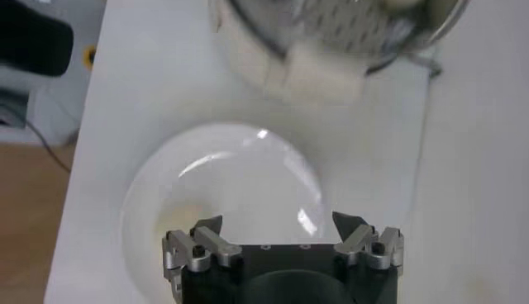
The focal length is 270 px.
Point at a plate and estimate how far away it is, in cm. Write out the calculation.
Location: (226, 170)
Edge pixels: (120, 241), (307, 164)
Apparent span = sqrt((307 - 120)**2 + (241 - 164)**2) = 202 px
True span ~ 30.0 cm
Distance = focal length * true span / apparent span = 270 * 30.0 / 202 = 40.1 cm
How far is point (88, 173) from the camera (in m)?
0.39
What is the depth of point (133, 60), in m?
0.40
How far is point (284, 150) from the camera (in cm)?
43.6
